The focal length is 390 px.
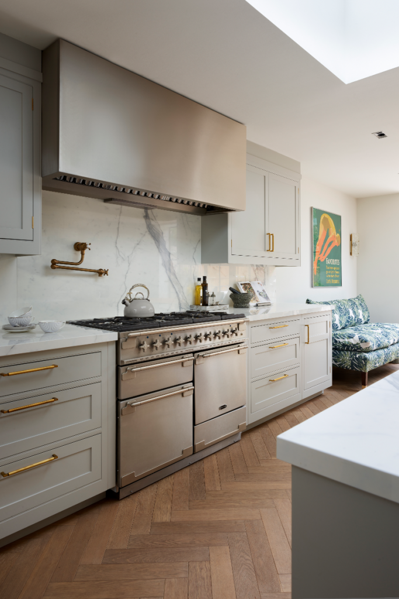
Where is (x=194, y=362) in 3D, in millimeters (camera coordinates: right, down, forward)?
(-30, 408, 2492)

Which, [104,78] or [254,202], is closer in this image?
[104,78]

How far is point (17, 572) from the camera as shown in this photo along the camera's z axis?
5.19ft

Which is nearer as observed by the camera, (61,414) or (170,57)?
(61,414)

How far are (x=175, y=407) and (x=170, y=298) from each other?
1.04m

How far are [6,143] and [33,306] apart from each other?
0.91 metres

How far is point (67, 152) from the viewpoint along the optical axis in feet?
6.55

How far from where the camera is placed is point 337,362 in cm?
439

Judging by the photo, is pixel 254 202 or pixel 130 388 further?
pixel 254 202

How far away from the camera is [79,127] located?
2.05 m

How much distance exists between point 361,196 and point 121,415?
5.56 m

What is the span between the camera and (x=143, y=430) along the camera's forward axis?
2188 millimetres

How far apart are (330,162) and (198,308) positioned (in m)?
2.46

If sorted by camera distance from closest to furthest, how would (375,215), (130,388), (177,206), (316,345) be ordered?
(130,388) < (177,206) < (316,345) < (375,215)

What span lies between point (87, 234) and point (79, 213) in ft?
0.46

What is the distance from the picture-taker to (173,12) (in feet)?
6.05

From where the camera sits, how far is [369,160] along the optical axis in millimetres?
4266

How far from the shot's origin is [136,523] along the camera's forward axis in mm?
1903

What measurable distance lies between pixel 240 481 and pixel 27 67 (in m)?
2.58

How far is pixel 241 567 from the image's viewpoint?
1.62m

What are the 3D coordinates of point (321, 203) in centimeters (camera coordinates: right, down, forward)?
(166, -131, 530)

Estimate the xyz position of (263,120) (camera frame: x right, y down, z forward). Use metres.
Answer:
(0.51, -1.43, 3.09)

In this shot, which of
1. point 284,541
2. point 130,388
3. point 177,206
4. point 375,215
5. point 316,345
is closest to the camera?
point 284,541
